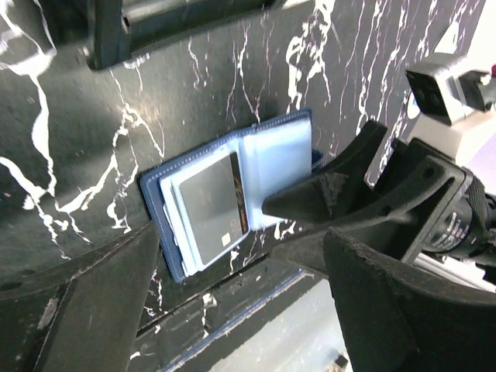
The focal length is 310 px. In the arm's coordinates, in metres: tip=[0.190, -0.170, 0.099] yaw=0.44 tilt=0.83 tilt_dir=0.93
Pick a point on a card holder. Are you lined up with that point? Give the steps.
Card holder: at (194, 194)
Going straight down, the gripper lands at: (158, 175)
Error right in the picture ≈ 0.021 m
Error up in the picture ≈ -0.021 m
Picture right, in the arm's axes = (cos(yaw), sin(yaw)) = (cos(0.44), sin(0.44)) = (0.905, 0.426)
Picture up, in the arm's axes = (-sin(yaw), cos(yaw)) = (-0.426, 0.905)
Move = error right × picture right + error up × picture up = 0.021 × (0.905, 0.426) + (-0.021) × (-0.426, 0.905) = (0.028, -0.010) m
Goal = tip + move = (0.190, -0.170) + (0.028, -0.010) = (0.218, -0.180) m
Length of the move = √(0.028² + (-0.010)²) = 0.030 m
Lined up (within 0.02 m)? 0.030 ≥ 0.02, so no
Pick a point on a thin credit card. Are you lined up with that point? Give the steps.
Thin credit card: at (212, 195)
Going straight down, the gripper lands at: (158, 175)
Error right in the picture ≈ 0.037 m
Error up in the picture ≈ -0.029 m
Picture right, in the arm's axes = (cos(yaw), sin(yaw)) = (cos(0.44), sin(0.44)) = (0.905, 0.426)
Picture up, in the arm's axes = (-sin(yaw), cos(yaw)) = (-0.426, 0.905)
Move = error right × picture right + error up × picture up = 0.037 × (0.905, 0.426) + (-0.029) × (-0.426, 0.905) = (0.046, -0.010) m
Goal = tip + move = (0.190, -0.170) + (0.046, -0.010) = (0.236, -0.180) m
Length of the move = √(0.046² + (-0.010)²) = 0.047 m
Lined up (within 0.02 m)? 0.047 ≥ 0.02, so no
